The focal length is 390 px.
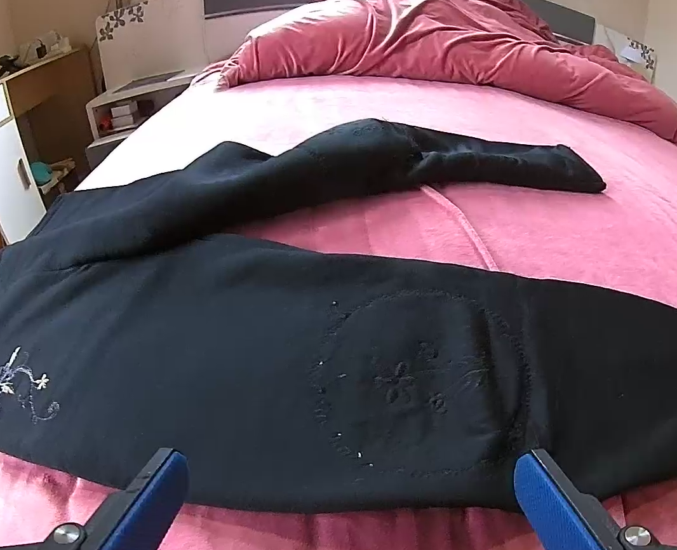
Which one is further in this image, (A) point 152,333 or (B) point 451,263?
(B) point 451,263

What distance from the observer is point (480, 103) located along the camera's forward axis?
31.51 inches

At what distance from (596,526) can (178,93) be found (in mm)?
1888

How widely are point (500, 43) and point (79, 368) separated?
1.229 metres

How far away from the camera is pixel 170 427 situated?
20.9cm

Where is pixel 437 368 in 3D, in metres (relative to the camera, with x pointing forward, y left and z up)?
(0.238, -0.062, -0.058)

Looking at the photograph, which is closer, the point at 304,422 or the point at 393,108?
the point at 304,422

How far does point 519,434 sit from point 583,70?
4.008 feet

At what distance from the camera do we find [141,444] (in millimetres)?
199

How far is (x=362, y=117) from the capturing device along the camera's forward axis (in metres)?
0.657

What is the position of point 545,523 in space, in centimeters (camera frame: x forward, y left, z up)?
(7.8, -5.6, -6.4)

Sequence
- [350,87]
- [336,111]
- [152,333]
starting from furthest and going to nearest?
1. [350,87]
2. [336,111]
3. [152,333]

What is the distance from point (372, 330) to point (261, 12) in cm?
171.0

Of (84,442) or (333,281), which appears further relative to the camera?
(333,281)

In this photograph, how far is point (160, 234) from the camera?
1.067ft

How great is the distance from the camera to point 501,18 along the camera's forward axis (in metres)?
1.180

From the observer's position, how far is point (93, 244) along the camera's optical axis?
1.052 ft

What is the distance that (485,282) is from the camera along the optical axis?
0.293 m

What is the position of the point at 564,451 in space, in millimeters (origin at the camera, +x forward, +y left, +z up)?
(192, -138, -102)

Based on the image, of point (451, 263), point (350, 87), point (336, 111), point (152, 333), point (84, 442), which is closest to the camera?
point (84, 442)

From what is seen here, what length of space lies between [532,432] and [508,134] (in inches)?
23.01

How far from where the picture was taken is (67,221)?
0.424 meters

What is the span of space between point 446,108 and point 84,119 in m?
1.832
